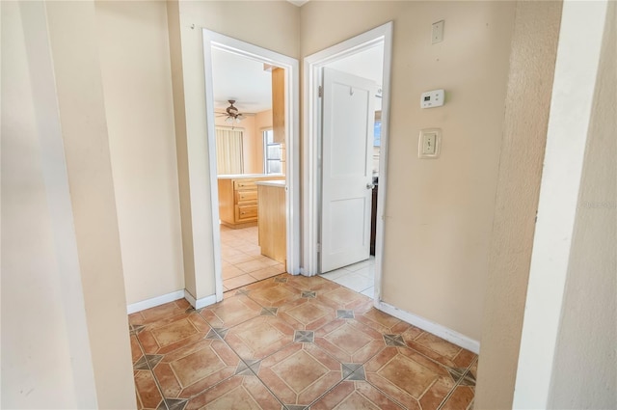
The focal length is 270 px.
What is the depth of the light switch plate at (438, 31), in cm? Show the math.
Edges: (438, 21), (438, 43)
Actual size ≈ 12.7 cm
Apparent size = 43 - 21 = 22 px
Depth = focal length × actual size / apparent size = 270 × 12.7 / 22 = 155.9 cm
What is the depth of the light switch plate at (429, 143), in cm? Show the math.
Edges: (429, 128), (429, 158)
Actual size ≈ 18.2 cm
Apparent size = 158 - 128 = 30 px
Depth = focal length × actual size / apparent size = 270 × 18.2 / 30 = 163.8 cm
